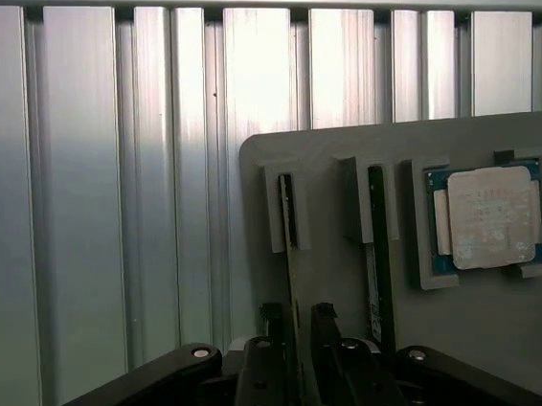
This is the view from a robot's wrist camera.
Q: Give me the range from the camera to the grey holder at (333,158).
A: 7 inches
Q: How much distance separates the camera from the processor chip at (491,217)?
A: 6 inches
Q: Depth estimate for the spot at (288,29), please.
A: 7 inches
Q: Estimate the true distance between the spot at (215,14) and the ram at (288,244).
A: 4 inches
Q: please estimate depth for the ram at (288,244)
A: 6 inches
